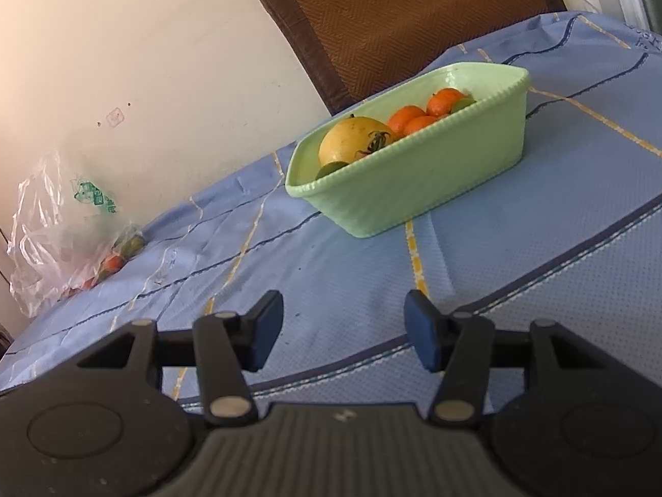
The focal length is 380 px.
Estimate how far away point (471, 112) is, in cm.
19.7
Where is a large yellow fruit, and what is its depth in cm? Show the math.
Position in the image: (354, 138)
Edge pixels: (318, 155), (383, 123)
Size in the image = √((383 − 318)² + (155 − 123)²) = 72 px
Real size ≈ 5.4 cm
Depth = focal length × real size ÷ size in the image = 380 × 5.4 ÷ 72 = 28.5 cm
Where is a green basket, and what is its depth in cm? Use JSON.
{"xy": [450, 156], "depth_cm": 21.5}
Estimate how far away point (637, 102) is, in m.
0.21
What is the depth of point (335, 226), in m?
0.29
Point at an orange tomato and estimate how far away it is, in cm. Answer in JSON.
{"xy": [442, 104], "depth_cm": 31.7}
